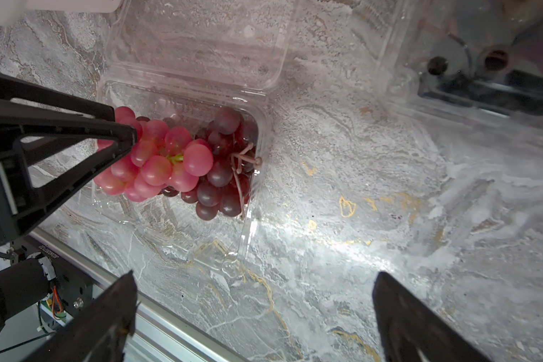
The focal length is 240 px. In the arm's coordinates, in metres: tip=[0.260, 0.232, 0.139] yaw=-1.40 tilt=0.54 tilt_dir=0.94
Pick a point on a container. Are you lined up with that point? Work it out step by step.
Container: at (197, 47)
Where the gripper would land: (308, 199)
Offset right in the image ≈ -0.112 m
Offset up in the image ≈ 0.133 m
Image right, in the arm's axes = (cos(yaw), sin(yaw)) = (cos(-1.40), sin(-1.40)) = (0.170, -0.985)
Image up, in the arm's axes = (-sin(yaw), cos(yaw)) = (0.985, 0.170)
Move = offset right * image right + offset up * image up = -0.112 * (0.170, -0.985) + 0.133 * (0.985, 0.170) = (0.112, 0.133) m
Goal = tip + move = (0.260, 0.232) + (0.112, 0.133) = (0.372, 0.365) m
Length of the move = sqrt(0.112^2 + 0.133^2) = 0.174 m
Lined up (within 0.02 m)? 0.174 >= 0.02, so no
